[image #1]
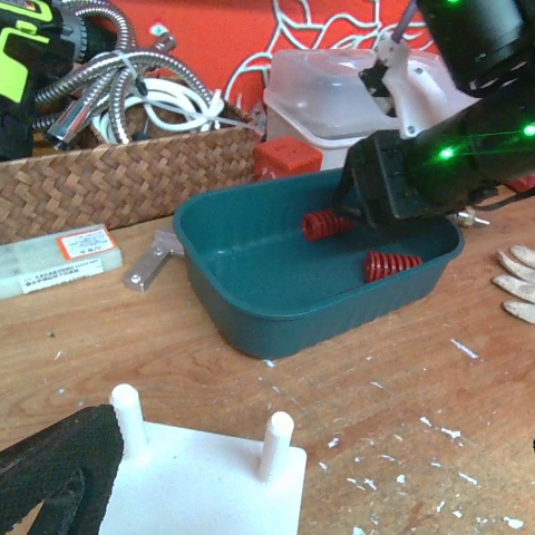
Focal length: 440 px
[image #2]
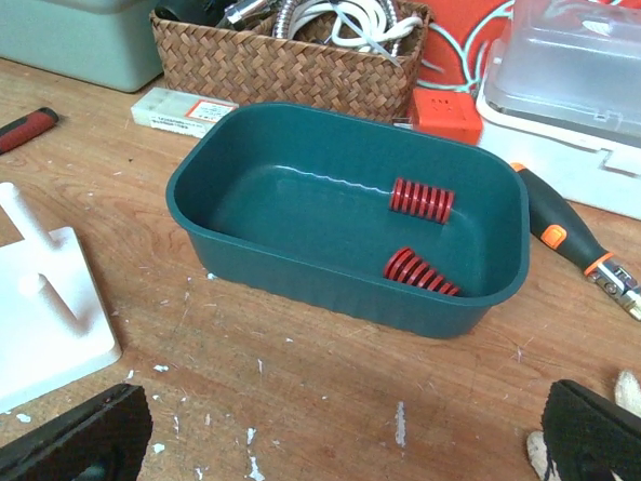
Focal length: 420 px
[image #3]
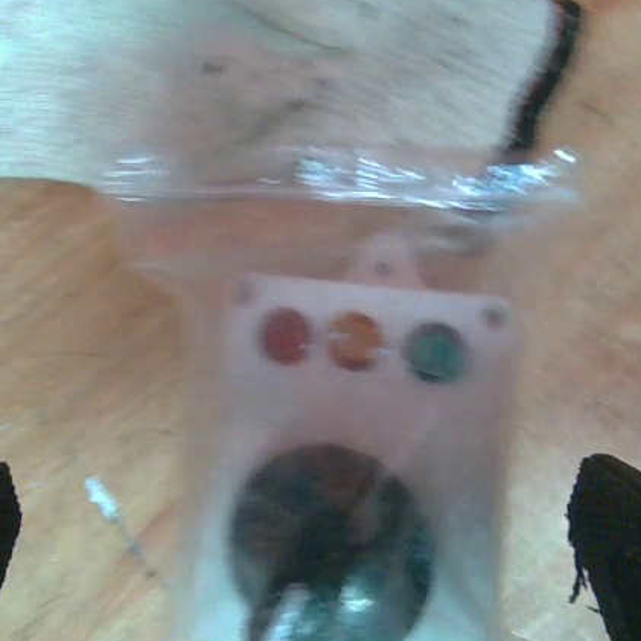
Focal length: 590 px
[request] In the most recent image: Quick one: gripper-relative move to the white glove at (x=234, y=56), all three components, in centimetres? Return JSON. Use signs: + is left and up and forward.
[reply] {"left_cm": 1.7, "up_cm": 5.5, "forward_cm": 9.3}
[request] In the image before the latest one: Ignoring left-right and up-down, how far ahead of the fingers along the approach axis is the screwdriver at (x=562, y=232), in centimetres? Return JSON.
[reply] {"answer_cm": 25.1}
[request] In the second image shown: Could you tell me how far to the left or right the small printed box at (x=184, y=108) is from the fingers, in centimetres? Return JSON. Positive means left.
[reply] {"left_cm": 16.8}
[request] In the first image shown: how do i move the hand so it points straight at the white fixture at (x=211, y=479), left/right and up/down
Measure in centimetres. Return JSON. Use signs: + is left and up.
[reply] {"left_cm": 6.6, "up_cm": -14.2}
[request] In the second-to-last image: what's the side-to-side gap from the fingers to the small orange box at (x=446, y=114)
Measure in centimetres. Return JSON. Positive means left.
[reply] {"left_cm": -8.7}
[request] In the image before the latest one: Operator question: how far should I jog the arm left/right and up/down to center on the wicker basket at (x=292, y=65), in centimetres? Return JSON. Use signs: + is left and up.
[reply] {"left_cm": 5.5, "up_cm": 5.6}
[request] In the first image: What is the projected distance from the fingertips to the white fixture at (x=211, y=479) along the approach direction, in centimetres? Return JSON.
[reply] {"answer_cm": 10.0}
